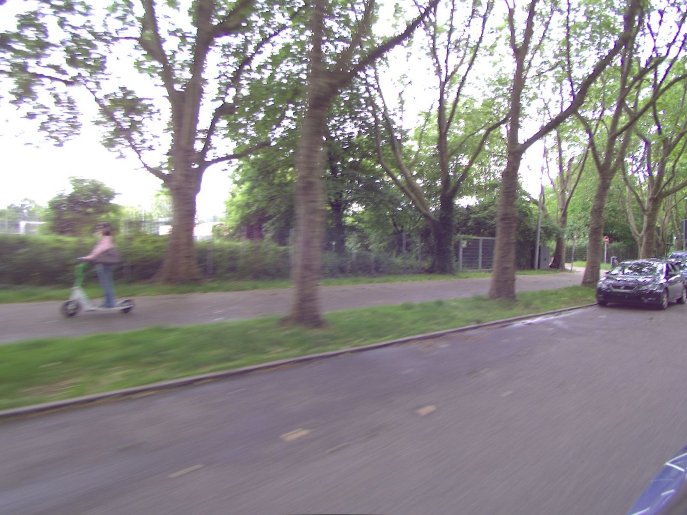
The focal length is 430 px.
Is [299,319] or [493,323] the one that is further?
[493,323]

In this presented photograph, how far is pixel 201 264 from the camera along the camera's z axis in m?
16.3

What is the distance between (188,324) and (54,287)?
6.89 meters

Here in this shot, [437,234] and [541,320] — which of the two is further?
[437,234]

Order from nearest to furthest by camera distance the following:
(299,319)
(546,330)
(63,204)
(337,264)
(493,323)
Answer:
1. (299,319)
2. (546,330)
3. (493,323)
4. (337,264)
5. (63,204)

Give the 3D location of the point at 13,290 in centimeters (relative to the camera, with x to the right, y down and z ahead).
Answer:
(-801, 78, 1025)

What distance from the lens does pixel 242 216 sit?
2735 centimetres

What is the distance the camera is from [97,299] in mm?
8655

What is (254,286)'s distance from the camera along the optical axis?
13.7 metres

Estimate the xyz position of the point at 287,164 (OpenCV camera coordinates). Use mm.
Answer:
(-3496, -5557, 26234)

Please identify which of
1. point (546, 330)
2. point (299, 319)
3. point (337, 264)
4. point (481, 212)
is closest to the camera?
point (299, 319)

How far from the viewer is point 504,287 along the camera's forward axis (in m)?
12.7

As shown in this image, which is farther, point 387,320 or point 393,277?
point 393,277

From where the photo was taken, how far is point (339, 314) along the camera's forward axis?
30.9ft

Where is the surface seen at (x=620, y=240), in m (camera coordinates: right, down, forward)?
(28.88, -1.69, 44.82)

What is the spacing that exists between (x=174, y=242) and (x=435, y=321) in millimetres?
8409

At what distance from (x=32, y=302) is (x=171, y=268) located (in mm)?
4110

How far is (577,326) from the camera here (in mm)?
9279

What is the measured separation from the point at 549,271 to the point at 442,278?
1166cm

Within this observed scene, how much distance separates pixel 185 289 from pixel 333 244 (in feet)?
40.5

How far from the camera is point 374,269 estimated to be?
20.8m

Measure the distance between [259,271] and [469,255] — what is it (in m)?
18.7

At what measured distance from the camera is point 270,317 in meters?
8.39
